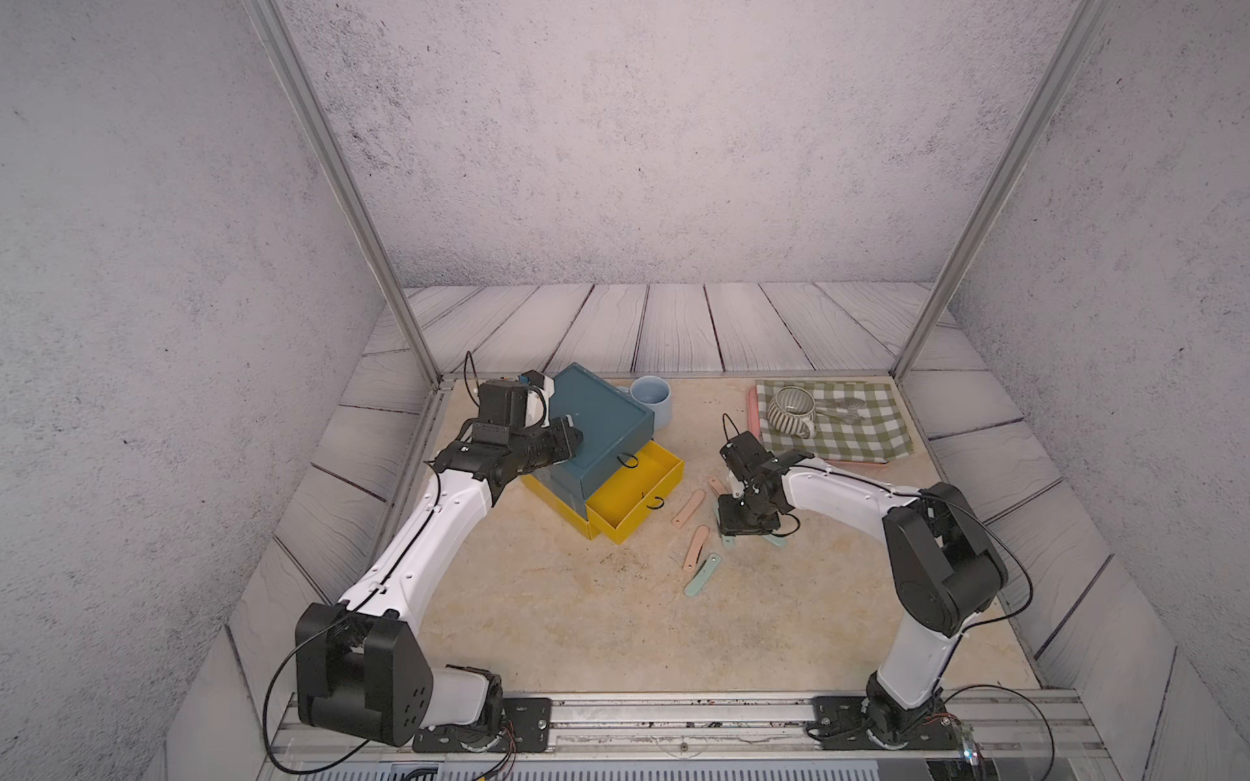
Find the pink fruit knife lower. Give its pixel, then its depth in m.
(699, 538), 0.941 m
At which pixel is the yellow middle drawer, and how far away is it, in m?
(638, 495), 0.850 m
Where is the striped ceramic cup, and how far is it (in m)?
(791, 409), 1.142 m
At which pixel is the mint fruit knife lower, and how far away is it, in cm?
(715, 560), 91.5 cm
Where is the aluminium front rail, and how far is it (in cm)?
(782, 730), 74.8 cm
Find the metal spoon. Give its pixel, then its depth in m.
(851, 411), 1.153 m
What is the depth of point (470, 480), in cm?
55.1
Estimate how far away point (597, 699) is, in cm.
77.7
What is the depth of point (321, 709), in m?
0.422
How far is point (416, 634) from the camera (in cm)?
44.0
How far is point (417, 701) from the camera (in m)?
0.439
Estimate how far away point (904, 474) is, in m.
1.046
